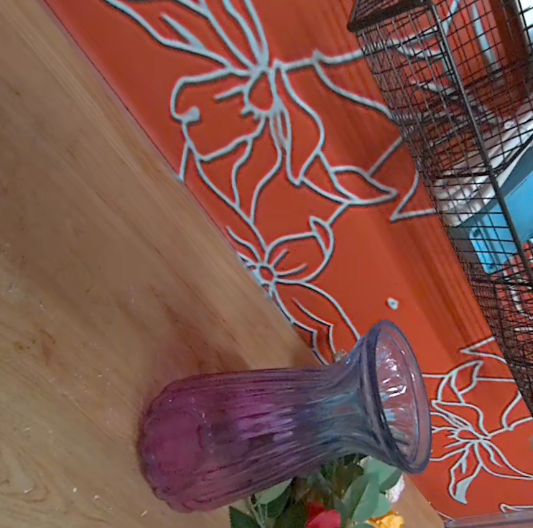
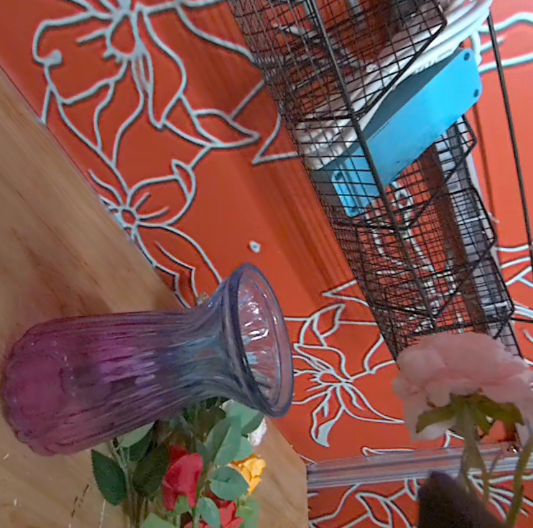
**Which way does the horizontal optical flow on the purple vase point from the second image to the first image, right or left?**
right

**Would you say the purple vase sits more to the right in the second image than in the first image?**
no

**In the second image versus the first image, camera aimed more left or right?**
right

